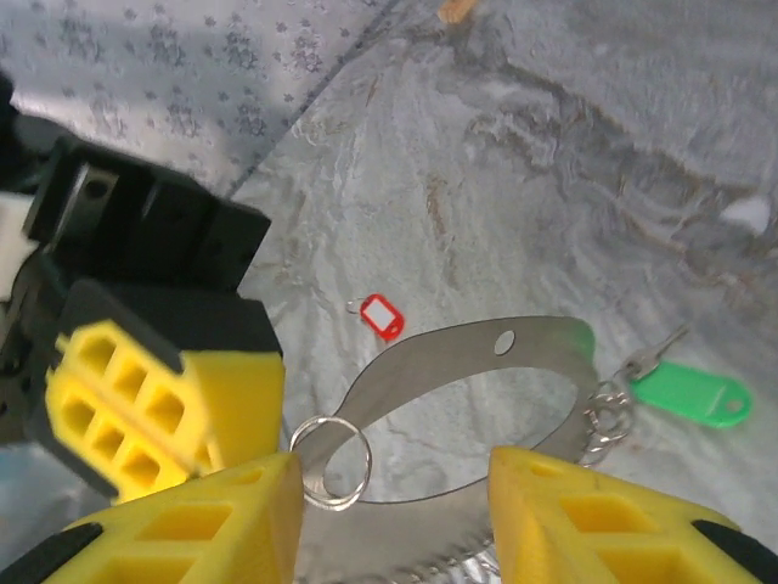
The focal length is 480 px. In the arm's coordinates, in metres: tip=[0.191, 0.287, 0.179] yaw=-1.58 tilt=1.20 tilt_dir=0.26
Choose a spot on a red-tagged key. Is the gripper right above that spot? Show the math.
Red-tagged key: at (379, 314)
Where the gripper would land: (612, 571)
Offset right in the image ≈ -0.115 m
Offset up in the image ≈ 0.178 m
Image right, in the arm's axes = (cos(yaw), sin(yaw)) = (cos(-1.58), sin(-1.58)) = (-0.009, -1.000)
Image up, in the arm's axes = (-sin(yaw), cos(yaw)) = (1.000, -0.009)
Move = offset right * image right + offset up * image up = -0.115 * (-0.009, -1.000) + 0.178 * (1.000, -0.009) = (0.179, 0.113) m
Target = tip + move = (0.191, 0.287) + (0.179, 0.113) = (0.370, 0.400) m
Distance to move = sqrt(0.179^2 + 0.113^2) = 0.212 m
Lined up (within 0.02 m)? 0.212 >= 0.02, so no
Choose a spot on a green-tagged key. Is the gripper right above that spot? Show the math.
Green-tagged key: at (693, 394)
Where the gripper would land: (612, 571)
Offset right in the image ≈ 0.055 m
Offset up in the image ≈ 0.059 m
Image right, in the arm's axes = (cos(yaw), sin(yaw)) = (cos(-1.58), sin(-1.58)) = (-0.009, -1.000)
Image up, in the arm's axes = (-sin(yaw), cos(yaw)) = (1.000, -0.009)
Move = offset right * image right + offset up * image up = 0.055 * (-0.009, -1.000) + 0.059 * (1.000, -0.009) = (0.059, -0.056) m
Target = tip + move = (0.191, 0.287) + (0.059, -0.056) = (0.250, 0.231) m
Distance to move = sqrt(0.059^2 + (-0.056)^2) = 0.081 m
Lined up (within 0.02 m)? 0.081 >= 0.02, so no
